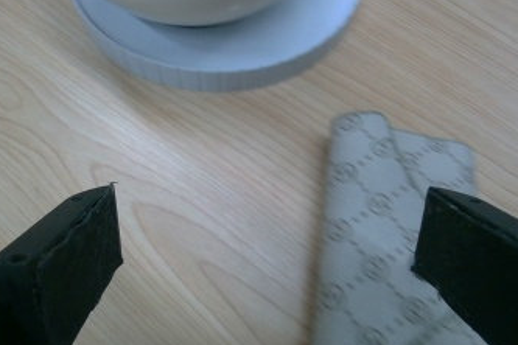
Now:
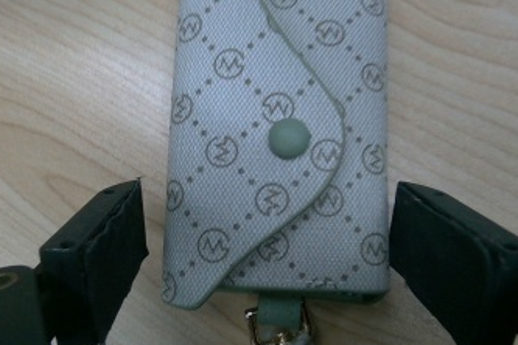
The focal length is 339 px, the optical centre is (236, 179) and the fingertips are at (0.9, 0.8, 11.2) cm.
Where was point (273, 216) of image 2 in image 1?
[418, 325]
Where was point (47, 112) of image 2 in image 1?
[206, 209]
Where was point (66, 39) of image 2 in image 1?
[227, 157]
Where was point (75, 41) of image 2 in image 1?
[234, 159]
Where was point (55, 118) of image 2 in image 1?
[212, 215]
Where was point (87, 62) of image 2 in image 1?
[242, 176]
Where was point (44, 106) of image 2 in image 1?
[204, 204]
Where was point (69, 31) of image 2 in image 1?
[231, 152]
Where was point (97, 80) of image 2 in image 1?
[249, 191]
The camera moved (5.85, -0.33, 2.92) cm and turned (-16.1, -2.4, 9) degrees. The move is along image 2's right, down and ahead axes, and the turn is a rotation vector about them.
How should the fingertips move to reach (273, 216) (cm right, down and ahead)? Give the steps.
In image 1: (418, 325)
Lens distortion: small
Corrected for the turn = (418, 325) rotated by (16.1, 2.4, -9) degrees = (437, 195)
Shift in x = 437 - 273 = 164 px
Pixels from centre = 437 - 236 = 201 px
Depth = (focal length * move right - pixels from centre * move ahead) / shift = (339 * 5.85 - 201 * 2.92) / 164 = (1983.15 - 586.92) / 164 = 1396.23 / 164 = 8.5 cm
Right of the camera = (x - centre x) * depth / focal length = (273 - 236) * 8.5 / 339 = 0.9 cm
Down from the camera = (y - centre y) * depth / focal length = (216 - 179) * 8.5 / 339 = 0.9 cm
Offset = (right, down, depth) - fingertips = (0.9, 0.9, 8.5) - (0.9, 0.8, 11.2) = (0.0, 0.1, -2.7) cm
Between the fingers? maybe
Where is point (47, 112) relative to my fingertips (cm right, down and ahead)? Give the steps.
In image 1: (206, 209)
Lens distortion: small
Corrected for the turn = (206, 209) rotated by (16.1, 2.4, -9) degrees = (218, 117)
Shift in x = 218 - 47 = 171 px
Pixels from centre = 218 - 236 = -18 px
Depth = (focal length * move right - pixels from centre * move ahead) / shift = (339 * 5.85 - (-18) * 2.92) / 171 = (1983.15 - (-52.56)) / 171 = 2035.71 / 171 = 11.9 cm
Right of the camera = (x - centre x) * depth / focal length = (47 - 236) * 11.9 / 339 = -6.6 cm
Down from the camera = (y - centre y) * depth / focal length = (112 - 179) * 11.9 / 339 = -2.4 cm
Offset = (right, down, depth) - fingertips = (-6.6, -2.4, 11.9) - (0.9, 0.8, 11.2) = (-7.5, -3.2, 0.7) cm
Between the fingers? no
